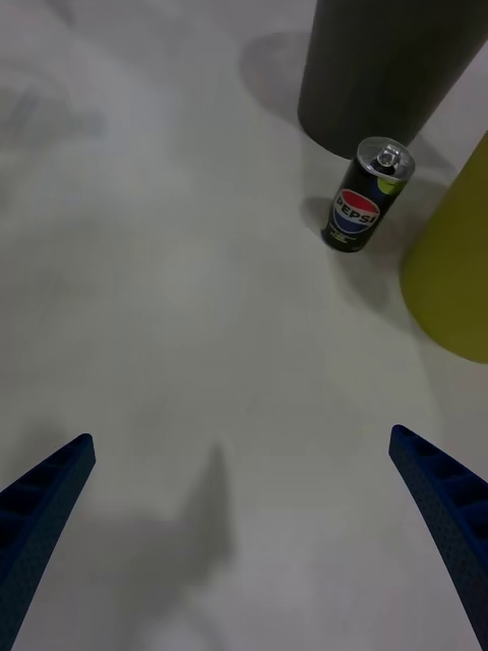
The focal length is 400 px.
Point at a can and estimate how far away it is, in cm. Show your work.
Location: (369, 196)
Edge pixels: (342, 252), (394, 141)
Span in pixels = sqrt((394 - 342)^2 + (252 - 141)^2) = 123 px
Actual span: about 11.2 cm
Depth = focal length * actual span / span in pixels = 400 * 11.2 / 123 = 36.4 cm
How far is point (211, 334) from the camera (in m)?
0.350
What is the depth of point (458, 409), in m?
0.361
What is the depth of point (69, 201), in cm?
37.9
